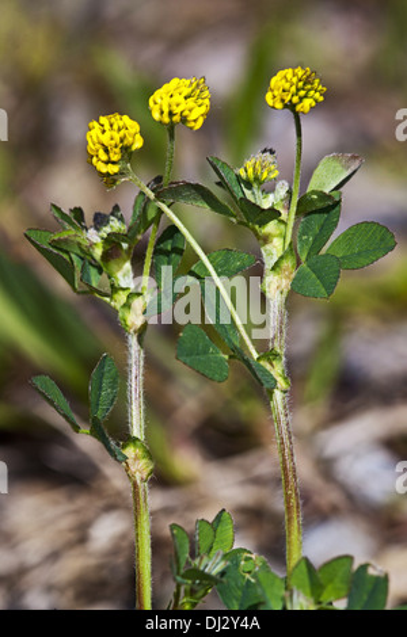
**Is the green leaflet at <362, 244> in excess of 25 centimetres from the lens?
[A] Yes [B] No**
B

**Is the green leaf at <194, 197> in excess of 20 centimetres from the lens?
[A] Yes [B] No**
B

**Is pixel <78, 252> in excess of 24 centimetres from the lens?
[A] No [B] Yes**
A

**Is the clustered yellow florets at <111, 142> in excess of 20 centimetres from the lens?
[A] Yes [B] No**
B

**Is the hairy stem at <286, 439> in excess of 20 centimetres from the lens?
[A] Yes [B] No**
B

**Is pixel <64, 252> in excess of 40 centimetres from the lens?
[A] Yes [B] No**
B

